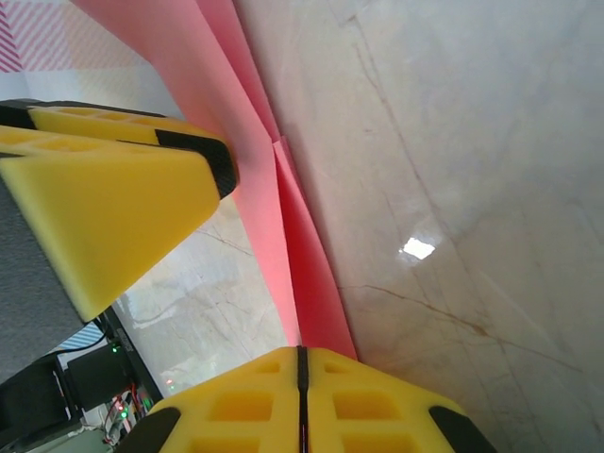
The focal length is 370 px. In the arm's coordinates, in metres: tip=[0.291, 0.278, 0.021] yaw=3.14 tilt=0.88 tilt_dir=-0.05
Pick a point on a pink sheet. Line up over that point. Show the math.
Pink sheet: at (192, 40)
Where the gripper would land: (326, 353)
Error right in the picture ≈ -0.057 m
Error up in the picture ≈ 0.076 m
Picture right, in the arm's axes = (cos(yaw), sin(yaw)) = (cos(3.14), sin(3.14)) = (-1.000, 0.002)
Picture up, in the arm's axes = (-sin(yaw), cos(yaw)) = (-0.002, -1.000)
Move = error right × picture right + error up × picture up = -0.057 × (-1.000, 0.002) + 0.076 × (-0.002, -1.000) = (0.057, -0.076) m
New position = tip + move = (0.291, 0.278) + (0.057, -0.076) = (0.348, 0.202) m
Distance to move = √(0.057² + (-0.076)²) = 0.095 m
Lined up before moving (within 0.02 m)? 0.095 ≥ 0.02, so no
